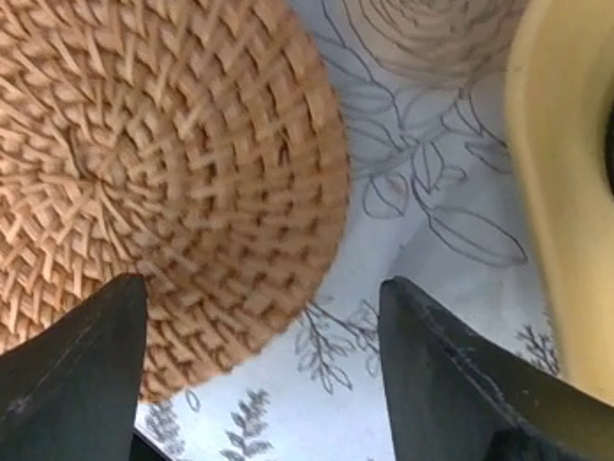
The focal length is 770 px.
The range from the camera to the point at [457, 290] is 15.2 cm.
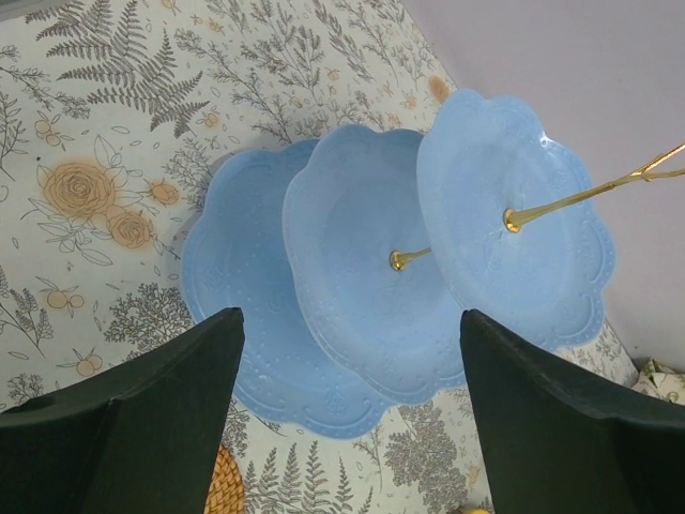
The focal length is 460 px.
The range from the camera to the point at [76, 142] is 32.9 cm.
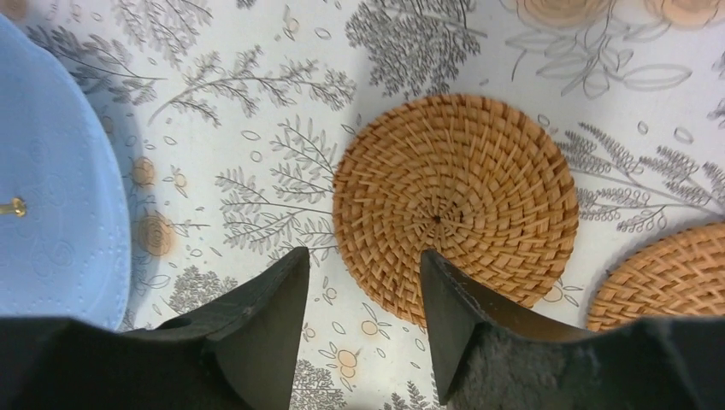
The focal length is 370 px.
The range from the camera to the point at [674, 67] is 13.1 cm.
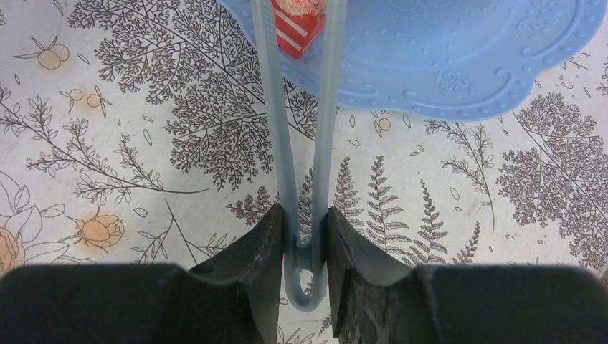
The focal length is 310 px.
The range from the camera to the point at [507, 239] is 18.5 cm.
